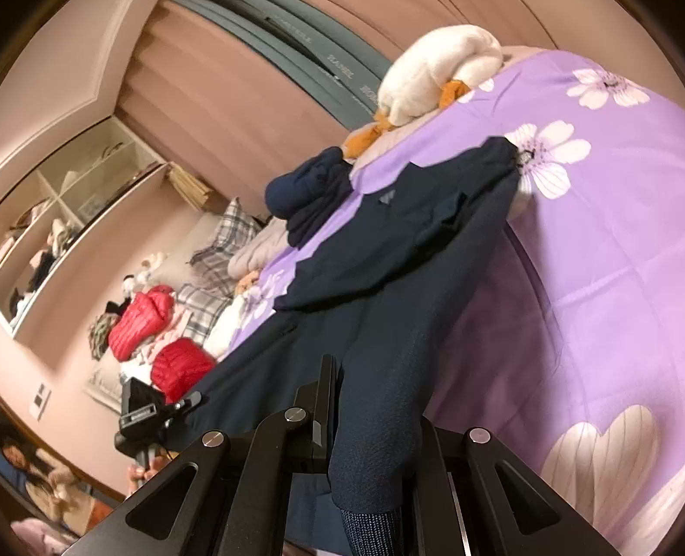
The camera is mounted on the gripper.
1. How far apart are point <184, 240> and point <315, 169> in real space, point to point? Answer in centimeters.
124.9cm.
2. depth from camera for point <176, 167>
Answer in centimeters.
152.8cm.
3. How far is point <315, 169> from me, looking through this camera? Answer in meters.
0.797m.
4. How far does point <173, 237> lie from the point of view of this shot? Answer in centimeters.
162.2cm.
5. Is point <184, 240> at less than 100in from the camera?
Yes.
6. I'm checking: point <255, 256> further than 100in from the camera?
No.
